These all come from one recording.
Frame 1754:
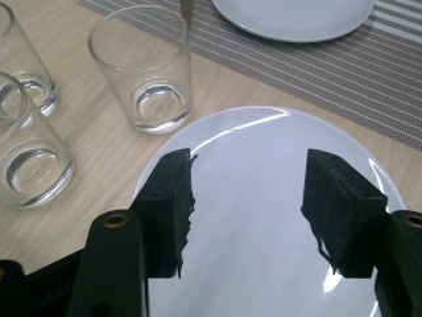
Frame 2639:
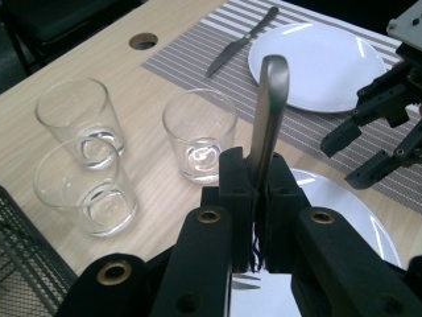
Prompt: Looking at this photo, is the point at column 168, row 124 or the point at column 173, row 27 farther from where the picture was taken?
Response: The point at column 173, row 27.

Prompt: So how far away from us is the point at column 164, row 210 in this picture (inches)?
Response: 12.6 inches.

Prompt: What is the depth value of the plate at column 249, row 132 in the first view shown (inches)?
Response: 10.0 inches.

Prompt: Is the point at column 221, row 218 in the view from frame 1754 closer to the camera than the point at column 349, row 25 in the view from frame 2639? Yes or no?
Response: Yes.

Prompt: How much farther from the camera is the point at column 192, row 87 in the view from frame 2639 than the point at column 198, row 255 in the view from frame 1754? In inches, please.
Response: 8.5 inches.

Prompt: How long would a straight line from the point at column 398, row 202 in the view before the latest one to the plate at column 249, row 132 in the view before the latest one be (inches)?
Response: 5.1 inches.

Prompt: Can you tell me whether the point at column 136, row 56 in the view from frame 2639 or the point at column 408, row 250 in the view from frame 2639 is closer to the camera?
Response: The point at column 408, row 250 in the view from frame 2639.

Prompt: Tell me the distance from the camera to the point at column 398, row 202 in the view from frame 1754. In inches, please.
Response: 8.0 inches.

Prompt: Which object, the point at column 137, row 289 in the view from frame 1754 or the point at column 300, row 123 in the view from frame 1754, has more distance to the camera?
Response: The point at column 300, row 123 in the view from frame 1754.

